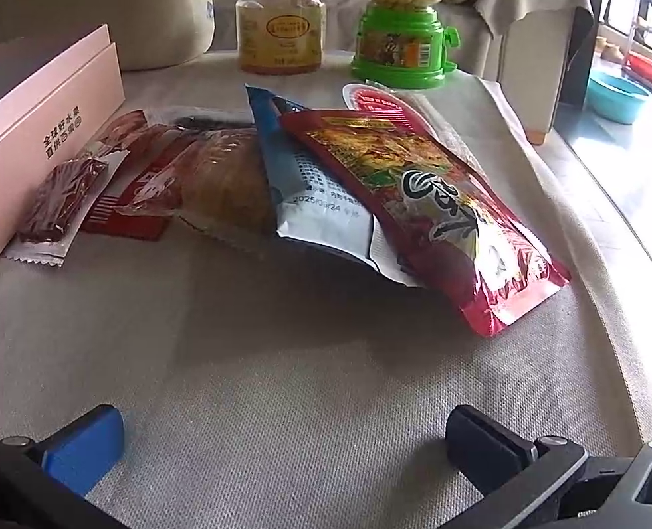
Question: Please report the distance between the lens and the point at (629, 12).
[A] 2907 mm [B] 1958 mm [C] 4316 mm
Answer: [A]

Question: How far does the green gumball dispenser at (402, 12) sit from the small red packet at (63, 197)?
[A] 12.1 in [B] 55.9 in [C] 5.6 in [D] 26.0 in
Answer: [A]

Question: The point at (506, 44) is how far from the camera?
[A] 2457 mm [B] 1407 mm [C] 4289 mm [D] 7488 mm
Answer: [B]

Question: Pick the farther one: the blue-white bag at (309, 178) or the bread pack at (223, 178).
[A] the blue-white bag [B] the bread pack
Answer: [B]

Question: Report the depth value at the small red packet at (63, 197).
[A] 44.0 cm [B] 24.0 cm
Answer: [B]

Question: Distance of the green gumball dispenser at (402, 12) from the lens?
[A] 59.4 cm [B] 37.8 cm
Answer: [B]

